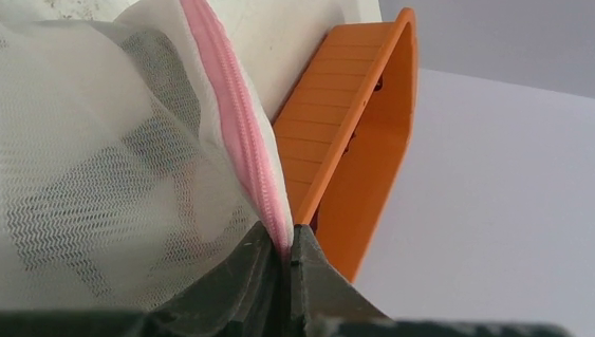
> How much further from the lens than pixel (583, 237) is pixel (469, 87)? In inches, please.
6.6 inches
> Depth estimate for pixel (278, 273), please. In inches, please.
4.7 inches
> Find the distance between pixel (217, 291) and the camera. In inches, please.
3.4 inches
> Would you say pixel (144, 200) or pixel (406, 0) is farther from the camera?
pixel (406, 0)
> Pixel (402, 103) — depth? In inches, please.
28.3 inches
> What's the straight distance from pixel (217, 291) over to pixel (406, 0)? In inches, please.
32.3 inches
